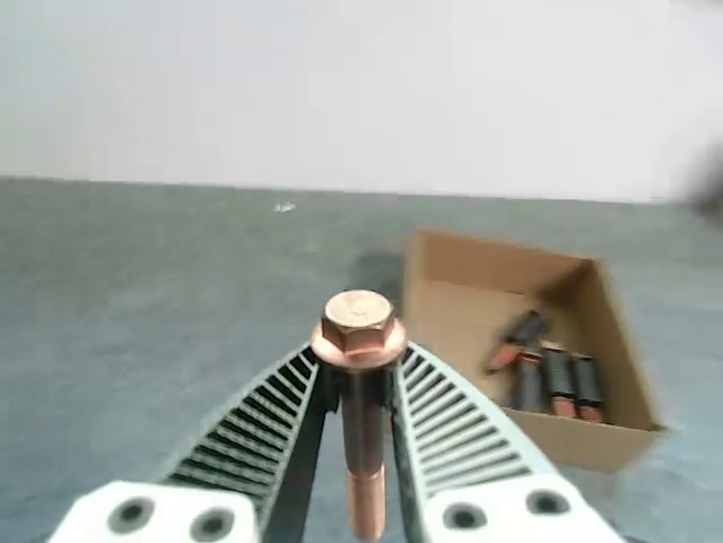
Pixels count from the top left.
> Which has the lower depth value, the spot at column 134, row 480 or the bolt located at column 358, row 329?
the bolt located at column 358, row 329
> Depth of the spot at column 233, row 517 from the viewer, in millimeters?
73 mm
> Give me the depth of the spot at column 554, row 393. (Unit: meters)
0.34 m
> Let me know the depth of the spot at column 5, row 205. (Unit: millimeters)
423 mm
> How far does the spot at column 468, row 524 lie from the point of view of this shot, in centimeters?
7 cm
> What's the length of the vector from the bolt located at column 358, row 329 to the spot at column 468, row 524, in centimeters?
5 cm
